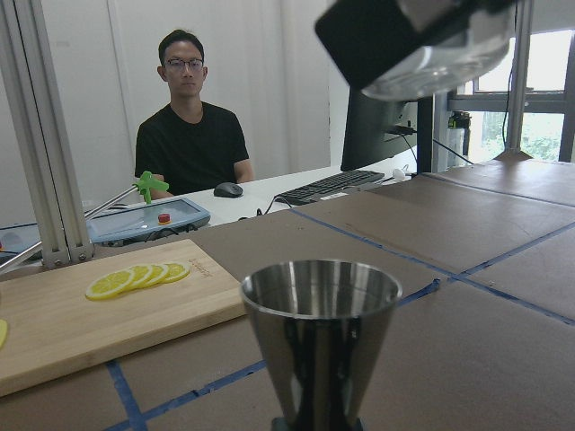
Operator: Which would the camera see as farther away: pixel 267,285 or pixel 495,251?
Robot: pixel 495,251
